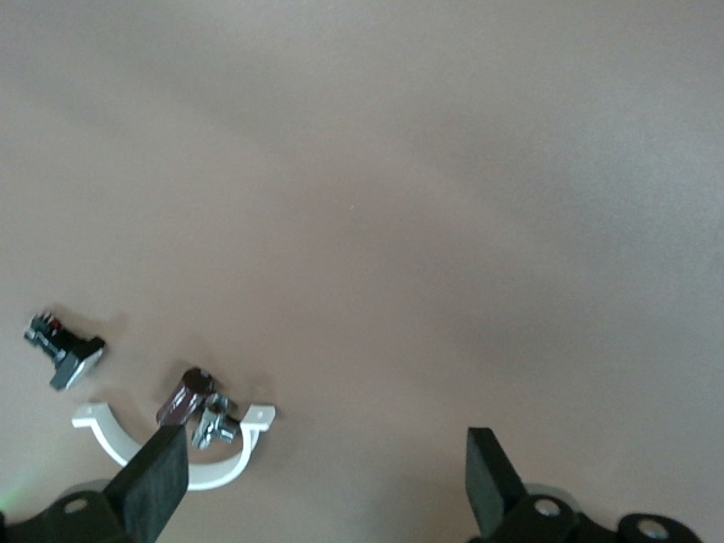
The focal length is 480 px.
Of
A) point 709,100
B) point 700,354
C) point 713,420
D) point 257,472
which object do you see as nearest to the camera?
point 709,100

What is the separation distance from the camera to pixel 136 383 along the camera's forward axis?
1.465 ft

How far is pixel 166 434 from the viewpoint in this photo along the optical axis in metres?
0.140

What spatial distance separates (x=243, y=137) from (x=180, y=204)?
7.6cm

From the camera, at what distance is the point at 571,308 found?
363 mm

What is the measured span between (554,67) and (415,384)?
0.861 feet

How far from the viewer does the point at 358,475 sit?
0.465 meters

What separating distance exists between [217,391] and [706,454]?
43.6cm

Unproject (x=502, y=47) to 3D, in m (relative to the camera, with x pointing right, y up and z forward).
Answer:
(0.086, 0.138, 0.292)

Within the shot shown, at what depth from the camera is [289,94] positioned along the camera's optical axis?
1.040 feet

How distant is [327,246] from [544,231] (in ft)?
0.521

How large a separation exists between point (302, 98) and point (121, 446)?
38.4 cm

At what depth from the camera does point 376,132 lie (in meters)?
0.322

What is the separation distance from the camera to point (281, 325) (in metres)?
0.398

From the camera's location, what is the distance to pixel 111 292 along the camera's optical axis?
0.404 m

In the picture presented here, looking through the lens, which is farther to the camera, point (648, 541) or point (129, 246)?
point (129, 246)

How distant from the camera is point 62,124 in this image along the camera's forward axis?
1.124ft

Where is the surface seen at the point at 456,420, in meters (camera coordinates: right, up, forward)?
(0.084, -0.132, 0.421)

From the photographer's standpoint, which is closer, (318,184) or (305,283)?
(318,184)

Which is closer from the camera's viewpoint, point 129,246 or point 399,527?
point 129,246

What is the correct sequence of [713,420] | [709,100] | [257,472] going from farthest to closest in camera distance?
[257,472]
[713,420]
[709,100]

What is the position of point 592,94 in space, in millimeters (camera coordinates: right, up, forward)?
(145, 111, 298)

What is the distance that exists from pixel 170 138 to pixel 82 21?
0.090 m
